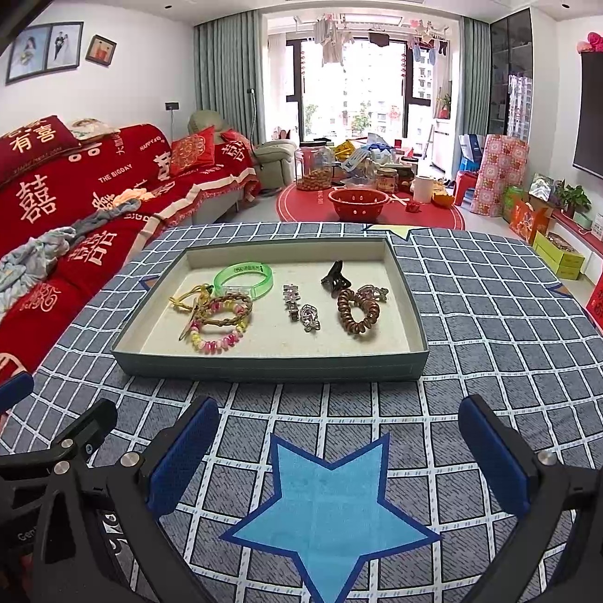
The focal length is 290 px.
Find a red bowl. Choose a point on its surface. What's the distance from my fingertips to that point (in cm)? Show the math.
Where the fingertips would meet: at (339, 395), depth ≈ 12.9 cm
Red bowl: at (349, 206), depth ≈ 75.2 cm
Forward = object depth − fingertip depth = 75.2 − 12.9 = 62.3 cm
Right of the fingertips ≈ 3.2 cm
Down from the fingertips ≈ -34.4 cm
Straight-line distance = √(forward² + right² + down²) = √(62.3² + 3.2² + (-34.4)²) = 71.2 cm
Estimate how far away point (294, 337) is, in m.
0.27
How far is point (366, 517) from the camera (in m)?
0.15
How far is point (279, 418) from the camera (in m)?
0.21
